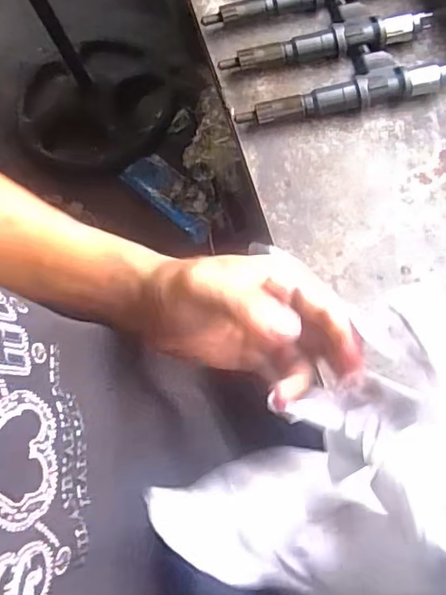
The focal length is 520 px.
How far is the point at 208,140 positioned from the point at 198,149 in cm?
2.8

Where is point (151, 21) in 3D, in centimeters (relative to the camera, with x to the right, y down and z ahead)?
(-20.9, -86.7, 158.6)

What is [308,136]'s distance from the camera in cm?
46.0

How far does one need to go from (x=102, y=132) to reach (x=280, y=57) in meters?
1.24

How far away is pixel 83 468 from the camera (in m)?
0.26

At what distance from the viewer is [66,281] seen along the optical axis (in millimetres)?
328

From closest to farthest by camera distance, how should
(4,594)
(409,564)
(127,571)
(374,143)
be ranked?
1. (409,564)
2. (4,594)
3. (127,571)
4. (374,143)

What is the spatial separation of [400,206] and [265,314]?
23.0 centimetres

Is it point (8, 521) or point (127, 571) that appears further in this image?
point (127, 571)

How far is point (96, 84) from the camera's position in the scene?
1601 mm

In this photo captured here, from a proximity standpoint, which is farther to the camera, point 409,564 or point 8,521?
point 8,521

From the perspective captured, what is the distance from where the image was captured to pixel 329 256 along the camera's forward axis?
424mm

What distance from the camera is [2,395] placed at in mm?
225

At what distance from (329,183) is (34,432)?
30.7cm

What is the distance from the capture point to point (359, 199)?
16.93 inches

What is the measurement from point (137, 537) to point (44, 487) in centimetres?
7.2

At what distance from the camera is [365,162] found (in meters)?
0.44

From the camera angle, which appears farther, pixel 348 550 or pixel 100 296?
pixel 100 296

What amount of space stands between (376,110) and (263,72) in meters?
0.12

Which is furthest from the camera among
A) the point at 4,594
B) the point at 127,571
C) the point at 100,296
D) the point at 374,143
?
the point at 374,143

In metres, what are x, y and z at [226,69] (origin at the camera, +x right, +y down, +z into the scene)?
(0.007, -0.223, 0.487)

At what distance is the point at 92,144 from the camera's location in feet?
5.34

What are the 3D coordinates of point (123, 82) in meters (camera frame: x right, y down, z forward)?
(-0.283, -0.661, 1.580)
